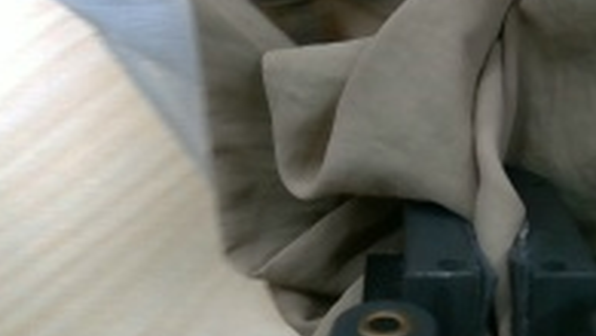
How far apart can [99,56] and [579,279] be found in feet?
0.543

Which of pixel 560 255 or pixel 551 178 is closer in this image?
pixel 560 255

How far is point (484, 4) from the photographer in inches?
3.59

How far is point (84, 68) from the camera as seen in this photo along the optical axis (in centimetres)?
20.3

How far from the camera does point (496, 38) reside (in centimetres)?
9.5

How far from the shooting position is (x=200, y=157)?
0.179 metres

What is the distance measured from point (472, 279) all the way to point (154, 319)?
103 mm

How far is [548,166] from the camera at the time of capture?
9.7cm

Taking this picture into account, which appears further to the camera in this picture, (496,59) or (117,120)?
(117,120)

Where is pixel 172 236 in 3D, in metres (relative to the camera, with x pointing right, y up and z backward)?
(-0.030, -0.017, -0.172)

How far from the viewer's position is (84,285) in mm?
169

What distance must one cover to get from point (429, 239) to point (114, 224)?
110 mm

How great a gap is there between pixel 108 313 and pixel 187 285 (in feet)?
0.061

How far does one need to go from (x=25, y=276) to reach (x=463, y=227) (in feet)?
0.401

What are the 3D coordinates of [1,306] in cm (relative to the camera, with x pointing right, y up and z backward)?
(-6.8, -3.3, -16.9)

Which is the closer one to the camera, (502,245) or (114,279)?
(502,245)

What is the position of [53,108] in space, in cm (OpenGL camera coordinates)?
(-6.5, 1.6, -19.7)

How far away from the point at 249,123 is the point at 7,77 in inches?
4.40

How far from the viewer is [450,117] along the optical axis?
89 mm

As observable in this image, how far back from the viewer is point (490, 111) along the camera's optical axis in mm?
91

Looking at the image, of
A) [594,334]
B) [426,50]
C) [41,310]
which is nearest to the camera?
[594,334]

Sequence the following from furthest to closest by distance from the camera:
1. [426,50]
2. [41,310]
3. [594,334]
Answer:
[41,310] > [426,50] > [594,334]

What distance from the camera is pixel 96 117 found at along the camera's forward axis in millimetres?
194
